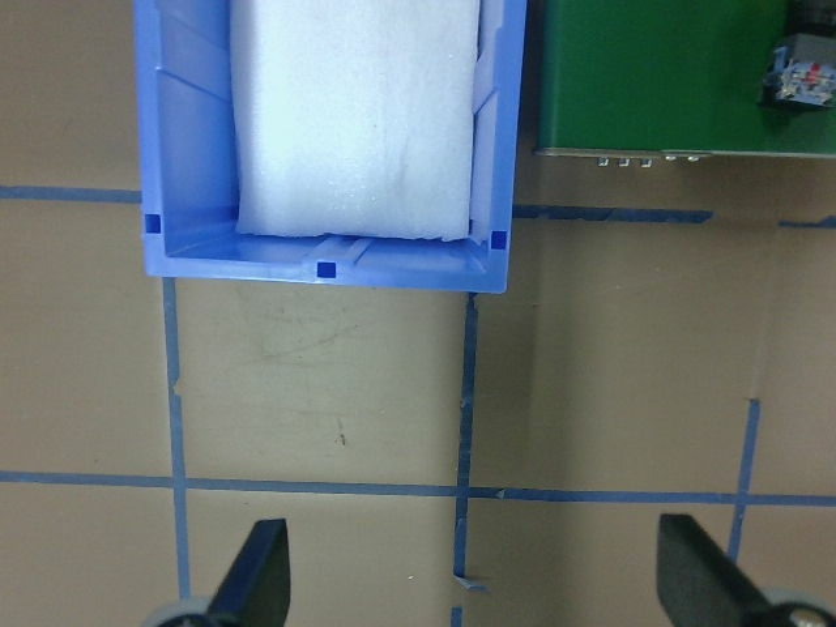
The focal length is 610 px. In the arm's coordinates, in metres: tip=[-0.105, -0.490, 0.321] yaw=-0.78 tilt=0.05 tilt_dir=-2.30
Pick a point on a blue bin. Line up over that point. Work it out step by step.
Blue bin: at (187, 129)
Going straight down, the gripper lands at: (438, 320)
Offset right in the picture ≈ -0.148 m
Offset up in the picture ≈ 0.135 m
Picture right, in the arm's axes = (cos(yaw), sin(yaw)) = (cos(-0.78), sin(-0.78)) = (0.711, -0.703)
Picture up, in the arm's axes = (-sin(yaw), cos(yaw)) = (0.703, 0.711)
Move = offset right * picture right + offset up * picture up = -0.148 * (0.711, -0.703) + 0.135 * (0.703, 0.711) = (-0.010, 0.200) m
New position = tip + move = (-0.105, -0.490) + (-0.010, 0.200) = (-0.115, -0.290) m
Distance to move = sqrt((-0.010)^2 + 0.200^2) = 0.200 m
Lined up before the move (within 0.02 m)? 0.200 >= 0.02, so no
